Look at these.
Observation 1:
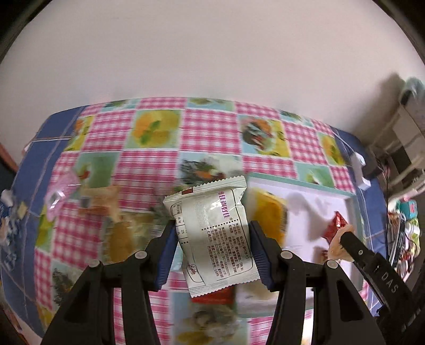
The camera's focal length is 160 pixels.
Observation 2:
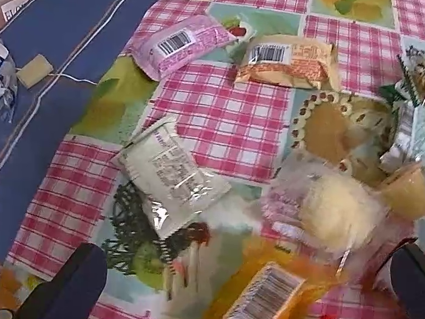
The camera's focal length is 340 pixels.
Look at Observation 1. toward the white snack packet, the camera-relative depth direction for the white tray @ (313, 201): closer
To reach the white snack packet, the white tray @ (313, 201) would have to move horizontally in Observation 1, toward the left.
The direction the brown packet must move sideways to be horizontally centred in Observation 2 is left.
